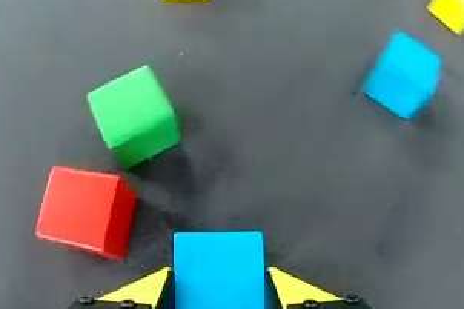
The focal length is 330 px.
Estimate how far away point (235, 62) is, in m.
0.17
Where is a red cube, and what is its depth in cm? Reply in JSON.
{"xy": [86, 211], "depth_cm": 11.2}
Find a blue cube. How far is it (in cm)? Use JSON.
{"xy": [218, 266], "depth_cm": 10.1}
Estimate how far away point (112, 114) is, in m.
0.13
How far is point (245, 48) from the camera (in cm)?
17.9
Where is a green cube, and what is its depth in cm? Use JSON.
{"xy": [131, 108], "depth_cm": 12.8}
